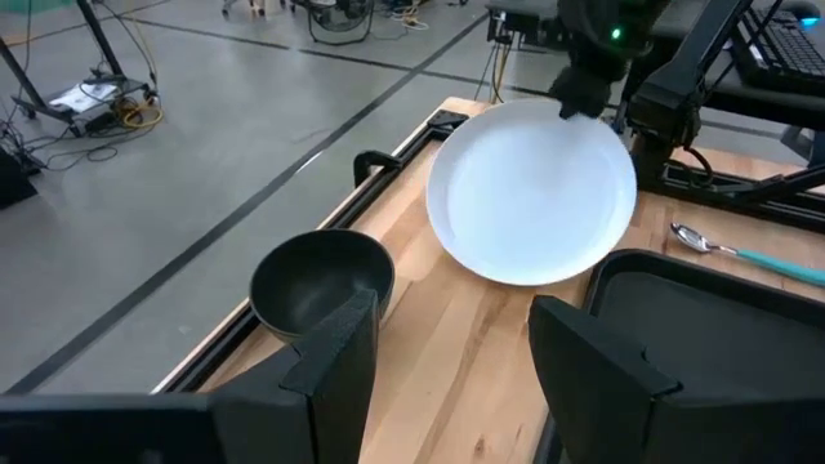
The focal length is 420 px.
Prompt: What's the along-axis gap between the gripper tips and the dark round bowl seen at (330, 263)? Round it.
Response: 36 cm

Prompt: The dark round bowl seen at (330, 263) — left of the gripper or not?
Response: yep

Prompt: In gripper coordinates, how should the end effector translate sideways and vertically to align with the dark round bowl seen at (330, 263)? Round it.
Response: 11 cm to the left; 14 cm down

